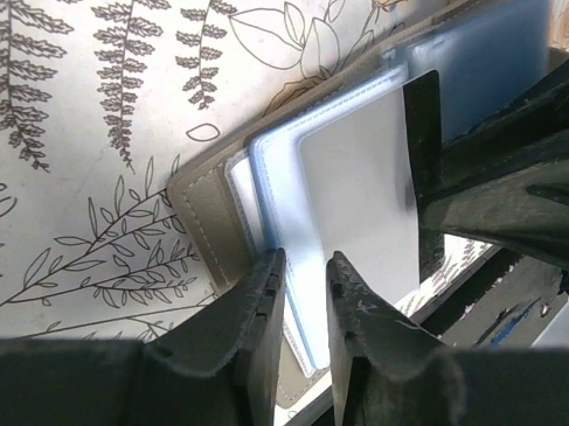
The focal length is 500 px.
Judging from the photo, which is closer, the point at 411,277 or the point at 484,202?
the point at 484,202

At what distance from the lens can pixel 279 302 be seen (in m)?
0.13

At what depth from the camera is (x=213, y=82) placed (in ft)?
0.39

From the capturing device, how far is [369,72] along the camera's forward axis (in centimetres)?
14.5

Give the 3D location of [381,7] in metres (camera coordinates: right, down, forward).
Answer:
(0.029, -0.062, 0.149)

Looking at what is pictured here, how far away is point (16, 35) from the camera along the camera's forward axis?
3.53 inches

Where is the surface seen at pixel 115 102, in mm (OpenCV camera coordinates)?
(-35, -23, 106)

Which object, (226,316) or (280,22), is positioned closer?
(226,316)

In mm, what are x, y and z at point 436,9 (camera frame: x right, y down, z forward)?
(52, -69, 167)

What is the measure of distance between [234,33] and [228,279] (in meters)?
0.07

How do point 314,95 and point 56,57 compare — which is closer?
point 56,57

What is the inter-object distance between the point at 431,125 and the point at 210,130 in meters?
0.08

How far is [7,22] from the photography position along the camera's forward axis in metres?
0.09

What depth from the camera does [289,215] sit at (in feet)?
0.47

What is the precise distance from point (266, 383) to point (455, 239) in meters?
0.16

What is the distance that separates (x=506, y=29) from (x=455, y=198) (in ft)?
0.20

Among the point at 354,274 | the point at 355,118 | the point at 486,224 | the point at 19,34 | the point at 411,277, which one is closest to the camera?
the point at 19,34

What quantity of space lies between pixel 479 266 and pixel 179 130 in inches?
8.77

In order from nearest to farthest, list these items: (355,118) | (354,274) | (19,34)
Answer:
(19,34) < (354,274) < (355,118)

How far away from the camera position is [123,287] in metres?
0.12

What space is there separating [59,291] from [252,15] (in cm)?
7.8

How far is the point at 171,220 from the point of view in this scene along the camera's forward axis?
12.6cm

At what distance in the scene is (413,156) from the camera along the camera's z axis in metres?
0.16
